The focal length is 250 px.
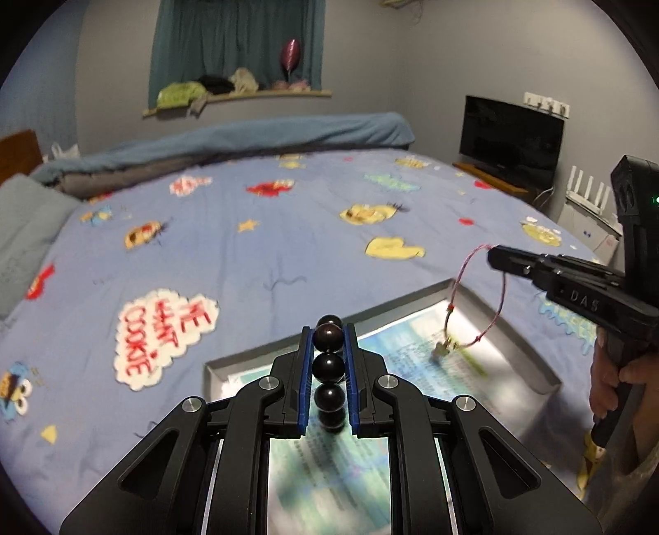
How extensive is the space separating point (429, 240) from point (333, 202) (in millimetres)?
233

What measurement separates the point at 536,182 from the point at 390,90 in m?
1.713

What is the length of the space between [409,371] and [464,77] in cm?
203.7

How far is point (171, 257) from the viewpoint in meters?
0.380

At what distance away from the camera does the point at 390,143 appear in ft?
3.529

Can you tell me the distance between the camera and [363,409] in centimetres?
6.5

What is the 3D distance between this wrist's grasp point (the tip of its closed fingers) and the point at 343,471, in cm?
12.6

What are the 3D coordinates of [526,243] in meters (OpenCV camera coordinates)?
(0.437, -0.062, 0.436)

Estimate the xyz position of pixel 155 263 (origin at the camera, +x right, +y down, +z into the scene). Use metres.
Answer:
(-0.301, -0.014, 0.364)

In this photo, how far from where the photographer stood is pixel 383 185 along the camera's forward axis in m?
0.662

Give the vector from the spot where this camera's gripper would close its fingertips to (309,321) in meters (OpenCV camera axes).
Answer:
(-0.022, 0.021, 0.154)

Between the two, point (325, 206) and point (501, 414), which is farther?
point (325, 206)

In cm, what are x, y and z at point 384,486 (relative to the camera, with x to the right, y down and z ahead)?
(4.3, 16.7, 14.1)

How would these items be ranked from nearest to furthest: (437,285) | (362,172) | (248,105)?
1. (437,285)
2. (362,172)
3. (248,105)

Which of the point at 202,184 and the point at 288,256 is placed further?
the point at 202,184

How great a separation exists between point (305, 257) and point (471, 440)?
0.353m

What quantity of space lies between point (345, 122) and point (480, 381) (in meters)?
1.136

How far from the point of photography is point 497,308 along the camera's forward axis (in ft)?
0.952

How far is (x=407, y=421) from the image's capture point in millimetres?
55

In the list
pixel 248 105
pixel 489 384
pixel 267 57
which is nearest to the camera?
pixel 489 384

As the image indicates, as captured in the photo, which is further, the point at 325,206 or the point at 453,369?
the point at 325,206

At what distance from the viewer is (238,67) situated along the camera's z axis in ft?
5.829

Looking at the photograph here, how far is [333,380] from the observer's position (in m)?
0.097

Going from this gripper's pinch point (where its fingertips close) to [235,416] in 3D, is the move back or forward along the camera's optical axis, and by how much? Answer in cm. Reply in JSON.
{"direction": "back", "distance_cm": 7.4}

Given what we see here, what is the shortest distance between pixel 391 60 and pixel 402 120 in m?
1.507

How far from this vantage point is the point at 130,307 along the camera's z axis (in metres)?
0.276

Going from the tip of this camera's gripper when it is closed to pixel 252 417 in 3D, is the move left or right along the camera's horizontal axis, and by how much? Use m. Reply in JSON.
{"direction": "left", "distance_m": 0.020}
